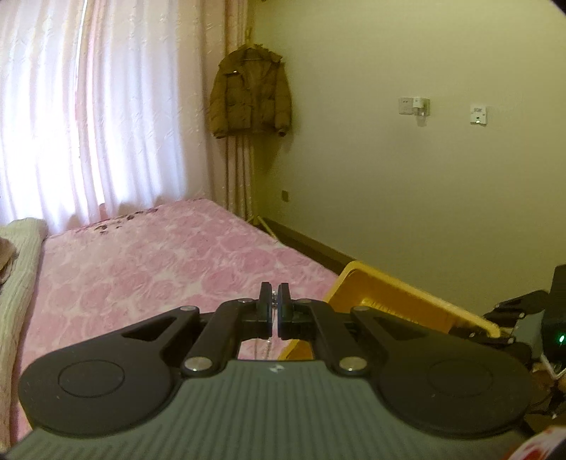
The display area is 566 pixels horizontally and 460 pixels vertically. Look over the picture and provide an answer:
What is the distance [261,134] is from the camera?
198.8cm

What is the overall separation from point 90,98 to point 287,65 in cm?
138.4

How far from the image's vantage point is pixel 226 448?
0.034 m

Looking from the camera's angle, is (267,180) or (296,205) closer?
(296,205)

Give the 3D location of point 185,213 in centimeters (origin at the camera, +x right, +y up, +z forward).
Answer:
(-39.6, 4.6, 110.1)

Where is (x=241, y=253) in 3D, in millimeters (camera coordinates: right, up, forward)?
(-104, -87, 771)

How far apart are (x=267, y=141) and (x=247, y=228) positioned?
131.4 centimetres

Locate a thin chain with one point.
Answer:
[274, 296]

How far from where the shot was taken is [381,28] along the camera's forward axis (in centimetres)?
103.6

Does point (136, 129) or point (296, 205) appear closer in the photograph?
point (136, 129)

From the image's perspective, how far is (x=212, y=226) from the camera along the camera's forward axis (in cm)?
97.5

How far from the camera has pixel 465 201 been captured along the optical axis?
990mm

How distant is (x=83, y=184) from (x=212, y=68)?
3.955 feet

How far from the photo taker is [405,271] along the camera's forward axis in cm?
136.4

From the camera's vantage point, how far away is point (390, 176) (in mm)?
1309

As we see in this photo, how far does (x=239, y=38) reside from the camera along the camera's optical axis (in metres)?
1.623

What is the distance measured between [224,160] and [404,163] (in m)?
1.285

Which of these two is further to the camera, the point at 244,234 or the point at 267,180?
the point at 267,180
